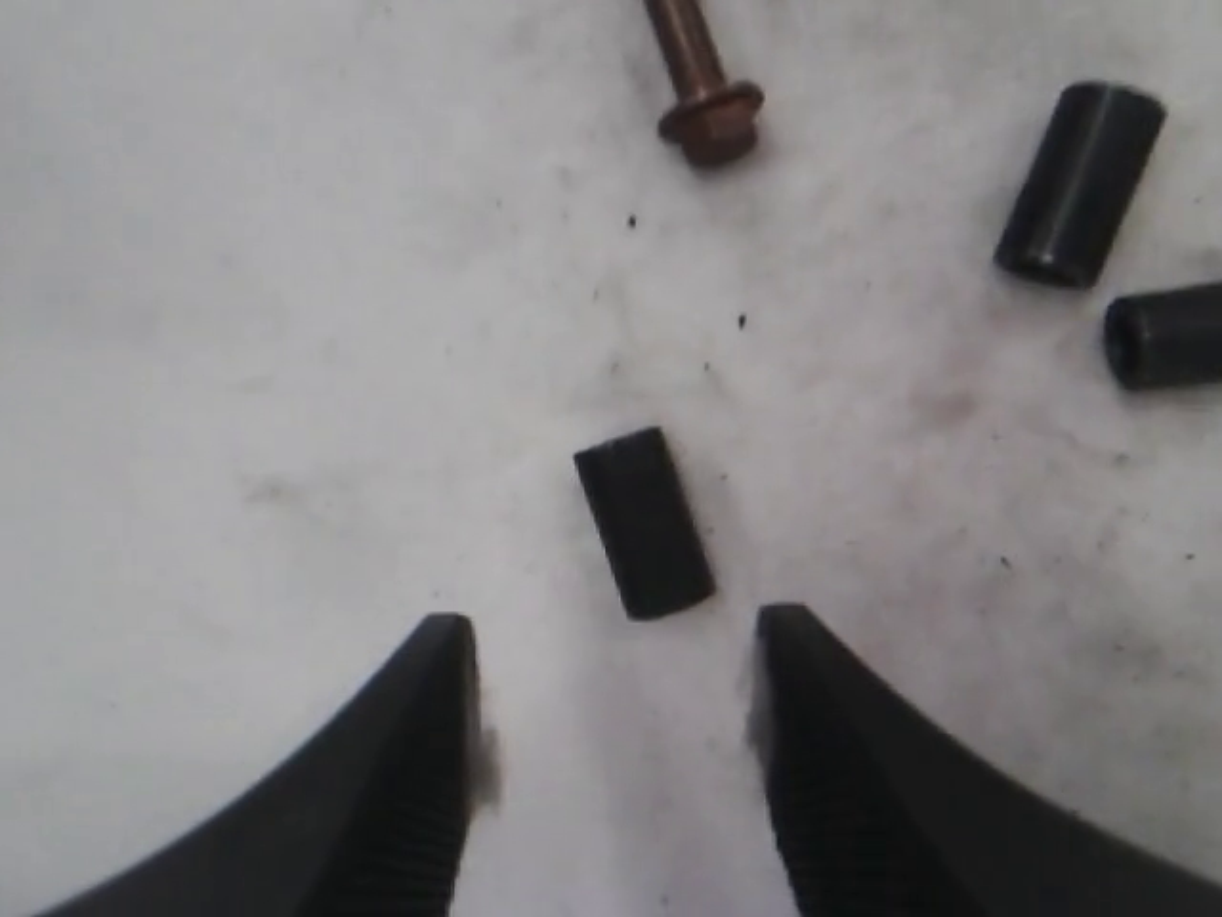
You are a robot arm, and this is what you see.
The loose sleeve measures 1.7 cm across.
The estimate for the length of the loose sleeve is 3.3 cm.
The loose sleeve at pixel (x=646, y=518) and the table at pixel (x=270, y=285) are 9.2 cm apart.
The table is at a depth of 19.5 cm.
